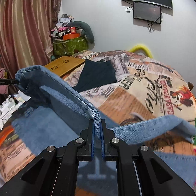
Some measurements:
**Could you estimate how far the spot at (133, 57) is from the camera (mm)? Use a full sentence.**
Relative to the camera, the spot at (133, 57) sits at a depth of 629 millimeters.

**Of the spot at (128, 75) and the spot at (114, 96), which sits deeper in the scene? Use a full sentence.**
Of the spot at (128, 75) and the spot at (114, 96), the one with the larger depth is the spot at (128, 75).

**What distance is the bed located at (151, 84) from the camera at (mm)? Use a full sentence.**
The z-distance from the camera to the bed located at (151, 84) is 418 millimeters.

